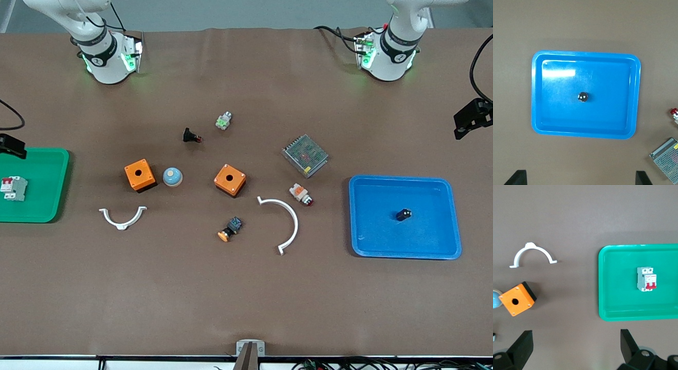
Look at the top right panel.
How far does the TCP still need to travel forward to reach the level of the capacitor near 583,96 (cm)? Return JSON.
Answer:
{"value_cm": 39.6}
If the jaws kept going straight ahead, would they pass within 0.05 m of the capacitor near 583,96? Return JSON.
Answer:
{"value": false}
